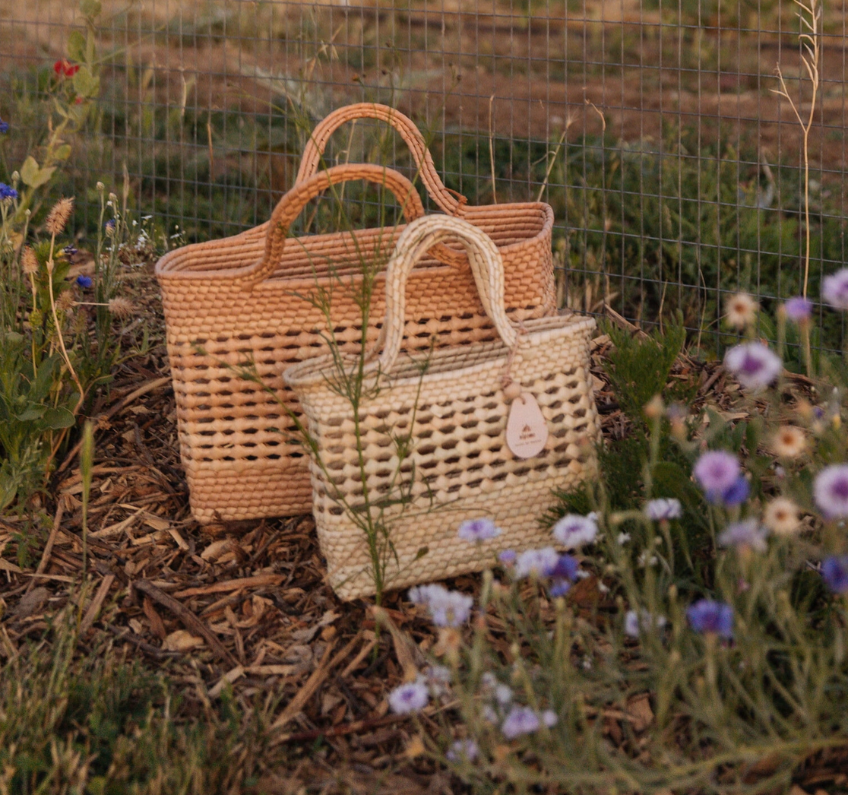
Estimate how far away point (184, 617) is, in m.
2.51
